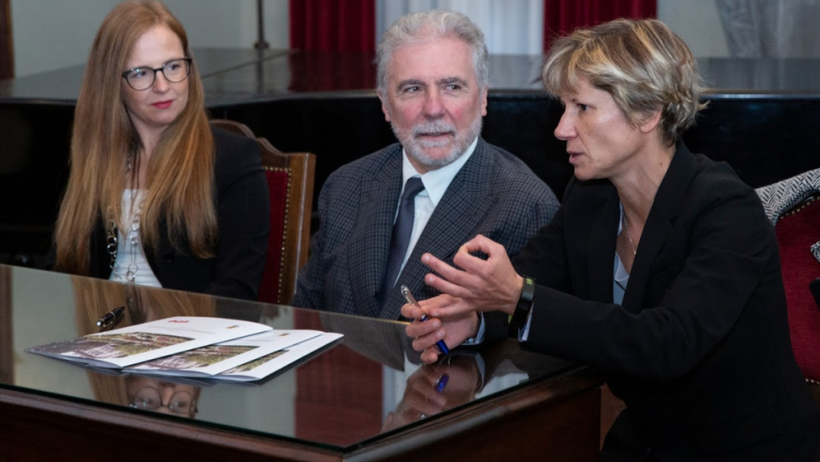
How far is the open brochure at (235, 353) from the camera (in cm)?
265.7
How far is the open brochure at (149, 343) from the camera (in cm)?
273.0
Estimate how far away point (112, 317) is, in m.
2.872
